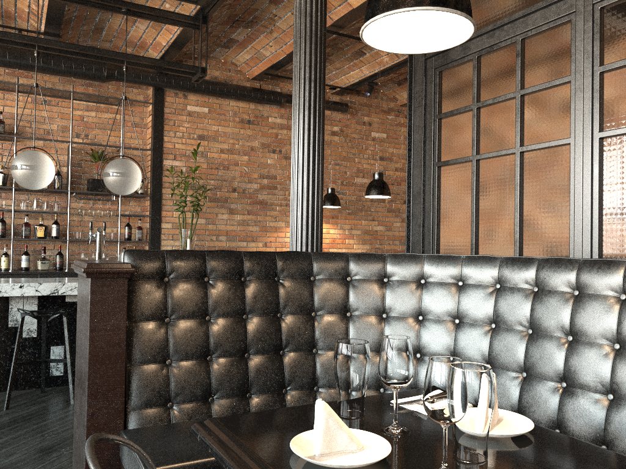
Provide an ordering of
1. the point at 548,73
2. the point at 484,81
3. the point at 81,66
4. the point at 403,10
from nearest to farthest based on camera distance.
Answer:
the point at 403,10, the point at 548,73, the point at 484,81, the point at 81,66

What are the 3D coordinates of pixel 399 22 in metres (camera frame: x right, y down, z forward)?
(0.24, -0.59, 1.51)

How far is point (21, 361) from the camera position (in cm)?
414

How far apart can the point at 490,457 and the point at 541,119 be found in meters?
2.02

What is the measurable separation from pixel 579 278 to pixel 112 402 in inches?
73.0

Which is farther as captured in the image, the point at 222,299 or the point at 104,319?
the point at 222,299

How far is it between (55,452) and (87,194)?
4.16m

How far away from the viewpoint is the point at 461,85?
3261 mm

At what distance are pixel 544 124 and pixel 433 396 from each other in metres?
2.08

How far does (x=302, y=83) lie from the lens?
3207 millimetres

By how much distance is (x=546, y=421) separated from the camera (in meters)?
2.03

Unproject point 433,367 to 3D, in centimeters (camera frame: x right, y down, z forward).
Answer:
(25, 27, 111)

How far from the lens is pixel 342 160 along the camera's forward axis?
316 inches

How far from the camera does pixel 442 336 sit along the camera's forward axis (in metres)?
2.47

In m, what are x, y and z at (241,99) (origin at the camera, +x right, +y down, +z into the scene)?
(-0.93, -1.76, 7.06)

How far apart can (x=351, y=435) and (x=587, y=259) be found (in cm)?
131

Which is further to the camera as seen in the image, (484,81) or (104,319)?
(484,81)

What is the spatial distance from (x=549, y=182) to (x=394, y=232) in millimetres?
5787

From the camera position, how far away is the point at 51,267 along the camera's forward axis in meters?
6.51

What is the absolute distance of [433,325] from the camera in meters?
2.51

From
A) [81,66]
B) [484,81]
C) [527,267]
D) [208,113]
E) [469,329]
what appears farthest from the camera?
[208,113]

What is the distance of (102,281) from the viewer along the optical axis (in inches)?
82.7
